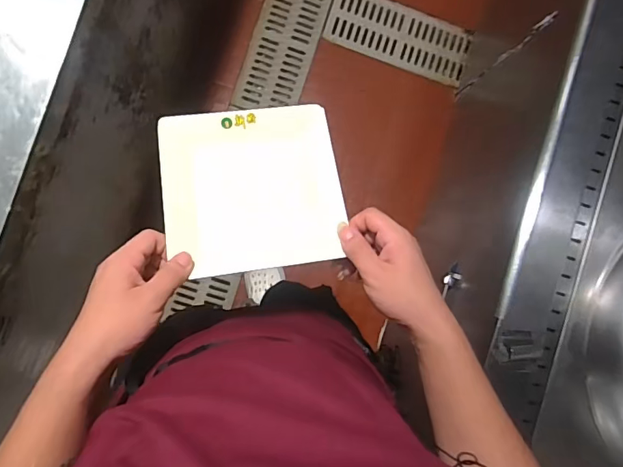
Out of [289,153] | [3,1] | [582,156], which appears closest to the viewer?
[289,153]

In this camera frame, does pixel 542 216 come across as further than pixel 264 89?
No

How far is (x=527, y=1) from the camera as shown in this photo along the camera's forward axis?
3.400ft

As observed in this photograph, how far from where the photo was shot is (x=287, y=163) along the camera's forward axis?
50.9 centimetres

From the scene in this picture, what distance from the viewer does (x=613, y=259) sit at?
749mm

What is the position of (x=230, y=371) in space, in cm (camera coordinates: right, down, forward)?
(-6.4, 10.9, 35.7)

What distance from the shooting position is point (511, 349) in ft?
2.143

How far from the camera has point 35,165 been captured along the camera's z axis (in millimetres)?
621

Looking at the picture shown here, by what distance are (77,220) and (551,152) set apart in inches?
31.52

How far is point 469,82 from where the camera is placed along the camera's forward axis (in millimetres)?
1217

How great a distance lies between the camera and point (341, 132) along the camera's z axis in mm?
1560

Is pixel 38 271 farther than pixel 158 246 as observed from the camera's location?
Yes

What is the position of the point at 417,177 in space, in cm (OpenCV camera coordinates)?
(34.7, -18.4, 148.2)

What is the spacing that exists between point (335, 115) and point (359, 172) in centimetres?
21.1

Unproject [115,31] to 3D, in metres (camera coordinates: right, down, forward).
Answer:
(-0.334, -0.345, 0.772)

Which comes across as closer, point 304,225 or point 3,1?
point 304,225

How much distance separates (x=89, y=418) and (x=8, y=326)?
1.477ft

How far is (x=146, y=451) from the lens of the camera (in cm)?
29.6

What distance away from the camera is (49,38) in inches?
23.79

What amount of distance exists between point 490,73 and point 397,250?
854 mm

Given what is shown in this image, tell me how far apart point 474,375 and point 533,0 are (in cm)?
94.8

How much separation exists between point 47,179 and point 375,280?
1.767 ft

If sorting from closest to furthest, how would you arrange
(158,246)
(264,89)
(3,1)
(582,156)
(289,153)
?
(158,246) → (289,153) → (3,1) → (582,156) → (264,89)
